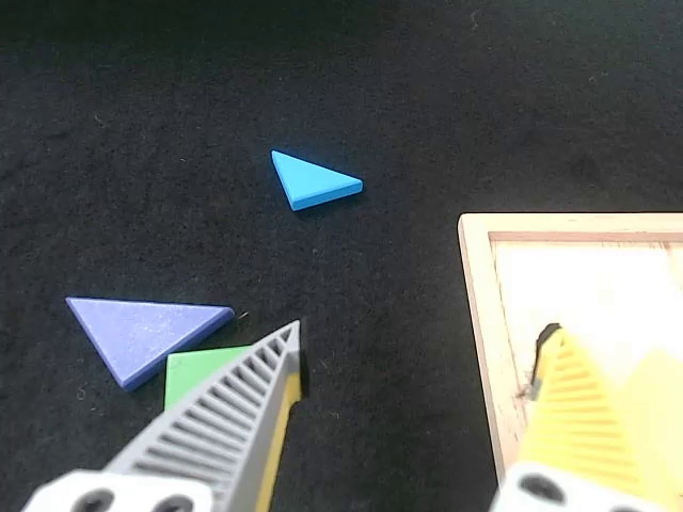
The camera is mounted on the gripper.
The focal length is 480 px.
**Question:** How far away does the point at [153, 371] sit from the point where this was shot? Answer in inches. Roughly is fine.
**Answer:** 7 in

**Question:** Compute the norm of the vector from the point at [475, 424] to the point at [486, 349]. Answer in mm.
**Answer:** 27 mm

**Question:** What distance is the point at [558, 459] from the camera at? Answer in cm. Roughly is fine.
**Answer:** 9 cm

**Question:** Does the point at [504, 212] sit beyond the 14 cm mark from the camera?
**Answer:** yes

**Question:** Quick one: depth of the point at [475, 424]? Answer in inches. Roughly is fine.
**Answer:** 7 in

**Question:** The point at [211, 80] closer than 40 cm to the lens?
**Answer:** yes

